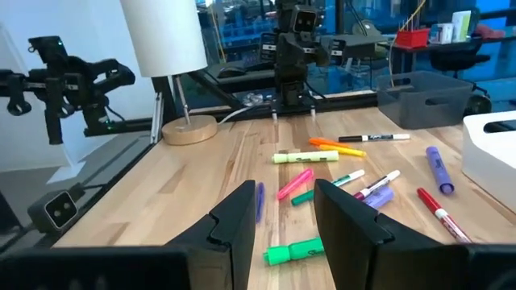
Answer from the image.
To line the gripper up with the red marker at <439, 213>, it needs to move 20 cm to the right.
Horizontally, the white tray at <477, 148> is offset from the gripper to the right.
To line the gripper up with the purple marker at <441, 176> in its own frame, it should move 24 cm to the right and 12 cm down.
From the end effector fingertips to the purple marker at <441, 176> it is 36 cm.
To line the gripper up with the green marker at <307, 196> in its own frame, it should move 5 cm to the right and 15 cm down.
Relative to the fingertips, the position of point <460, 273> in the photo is lower.
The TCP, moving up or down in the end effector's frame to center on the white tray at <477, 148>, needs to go 7 cm down.
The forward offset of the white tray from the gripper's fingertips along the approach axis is 22 cm.
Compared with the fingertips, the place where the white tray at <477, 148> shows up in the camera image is higher.
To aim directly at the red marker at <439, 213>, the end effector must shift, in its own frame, down.
